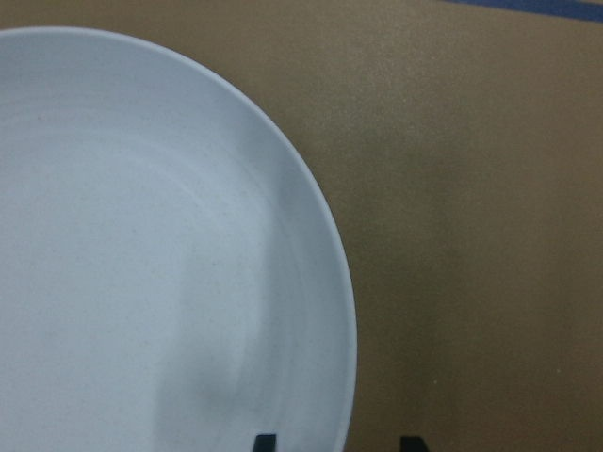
Seen from the camera, the point at (482, 398) lies at a depth of 0.165 m.
The camera depth at the point at (39, 78) is 0.182 m.
From where the picture was taken, the point at (332, 374) is about 0.155 m away.
The camera is separated from the point at (41, 309) by 0.174 m.
The depth of the point at (146, 338) is 0.171 m.
The point at (155, 379) has a depth from the camera of 0.168 m.
